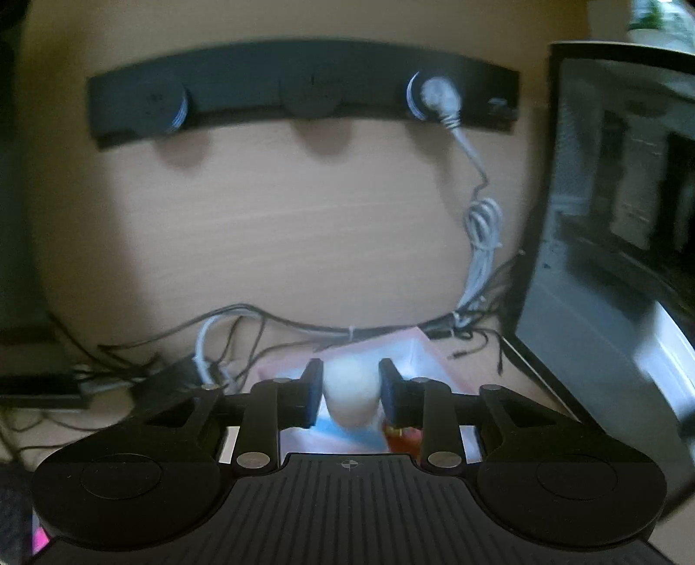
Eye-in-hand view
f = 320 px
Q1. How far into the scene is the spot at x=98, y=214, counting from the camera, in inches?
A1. 10.3

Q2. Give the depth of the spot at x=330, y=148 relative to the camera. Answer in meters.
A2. 0.305

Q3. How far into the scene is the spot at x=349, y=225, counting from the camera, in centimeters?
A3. 35.2

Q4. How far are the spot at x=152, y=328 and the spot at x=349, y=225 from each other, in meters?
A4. 0.264

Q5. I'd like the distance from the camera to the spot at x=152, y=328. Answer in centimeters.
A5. 33.9

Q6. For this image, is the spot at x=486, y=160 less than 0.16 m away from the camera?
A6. no

